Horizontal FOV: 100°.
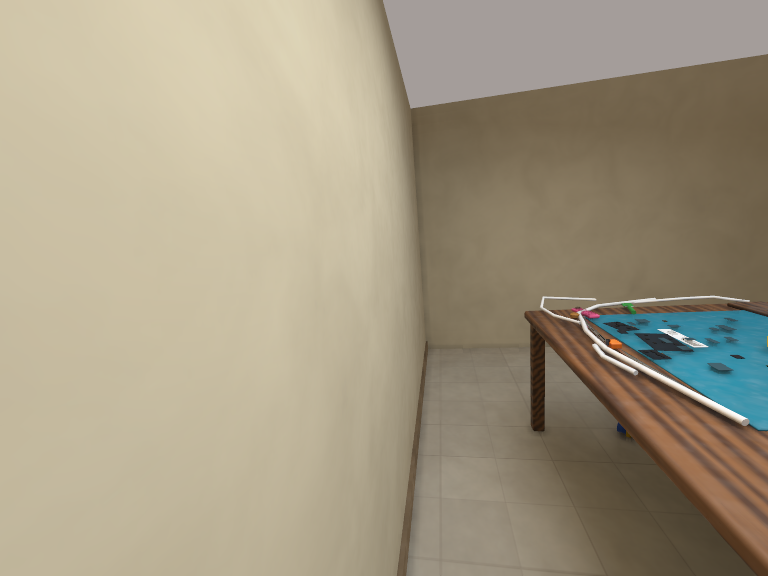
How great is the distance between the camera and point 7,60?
0.170 meters

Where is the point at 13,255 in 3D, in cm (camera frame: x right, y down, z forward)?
(-19.2, -1.7, 16.8)

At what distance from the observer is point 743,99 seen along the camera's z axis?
263.2cm

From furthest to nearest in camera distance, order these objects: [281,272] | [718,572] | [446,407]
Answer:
[446,407] → [718,572] → [281,272]

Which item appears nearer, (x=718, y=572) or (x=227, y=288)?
(x=227, y=288)

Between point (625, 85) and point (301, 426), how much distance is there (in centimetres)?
367.6

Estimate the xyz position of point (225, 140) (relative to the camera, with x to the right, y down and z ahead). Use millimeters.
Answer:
(-167, -156, 342)

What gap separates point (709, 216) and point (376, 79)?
128.36 inches

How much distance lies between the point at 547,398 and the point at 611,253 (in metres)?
1.595

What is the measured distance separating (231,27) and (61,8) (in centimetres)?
20.9

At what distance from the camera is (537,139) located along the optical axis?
2.934 meters

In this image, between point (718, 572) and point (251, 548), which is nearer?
point (251, 548)

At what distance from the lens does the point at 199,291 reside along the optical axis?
295 mm

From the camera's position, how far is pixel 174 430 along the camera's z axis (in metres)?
0.260

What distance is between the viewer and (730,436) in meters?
0.780

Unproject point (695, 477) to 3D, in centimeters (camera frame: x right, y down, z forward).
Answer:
(64.6, 39.3, 67.2)

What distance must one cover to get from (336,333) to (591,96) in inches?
131.86

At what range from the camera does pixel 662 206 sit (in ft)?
9.417

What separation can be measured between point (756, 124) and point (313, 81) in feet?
12.771

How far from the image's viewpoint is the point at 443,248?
3.258 metres

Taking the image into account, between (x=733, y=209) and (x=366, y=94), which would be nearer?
(x=366, y=94)

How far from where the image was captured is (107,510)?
0.207 m

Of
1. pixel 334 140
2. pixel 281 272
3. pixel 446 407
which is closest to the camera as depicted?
pixel 281 272
